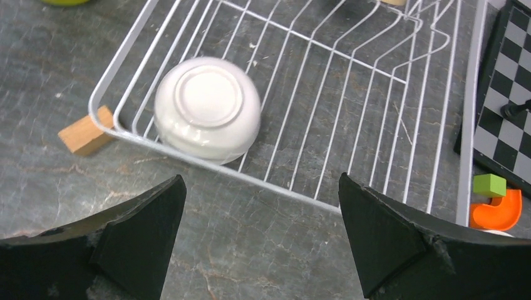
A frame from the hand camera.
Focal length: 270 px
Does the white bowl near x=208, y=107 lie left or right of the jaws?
Left.
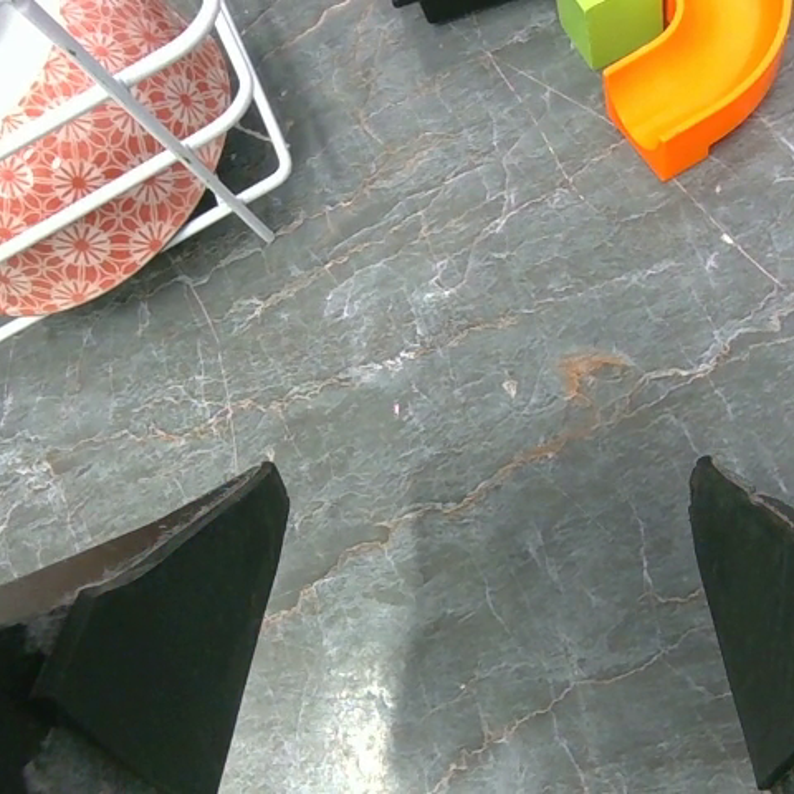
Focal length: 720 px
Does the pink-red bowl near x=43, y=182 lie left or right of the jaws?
Left.
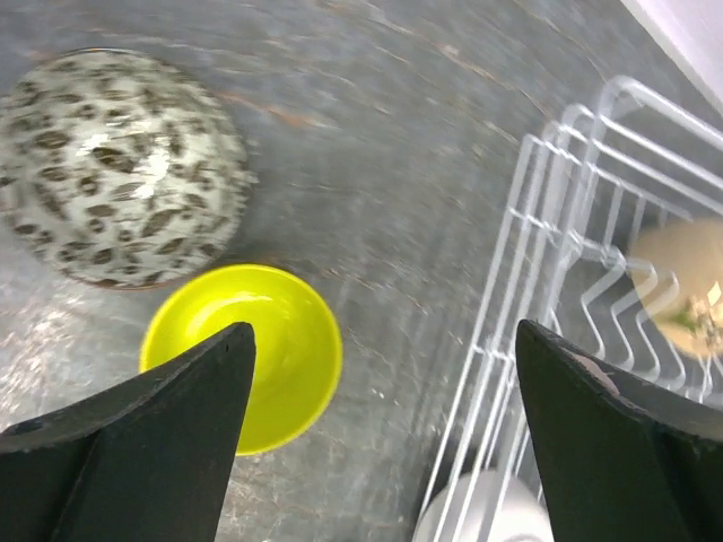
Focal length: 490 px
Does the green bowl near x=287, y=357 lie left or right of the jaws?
Left.
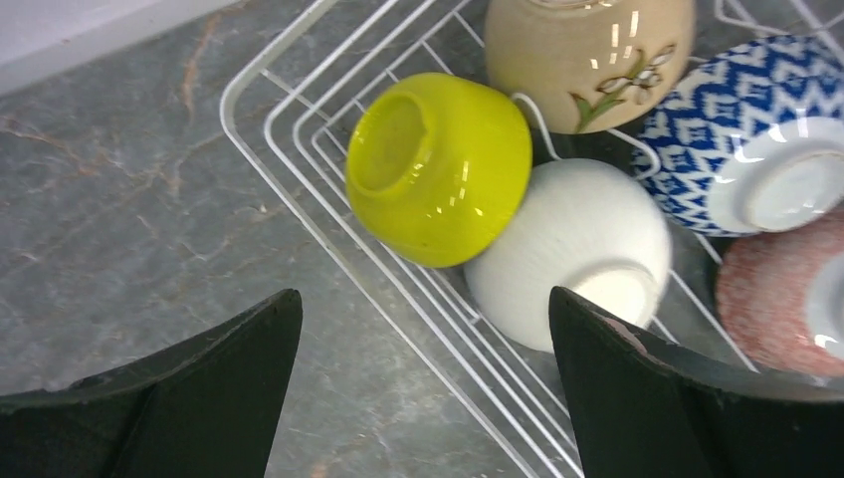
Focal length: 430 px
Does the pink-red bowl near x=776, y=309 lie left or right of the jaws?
Right.
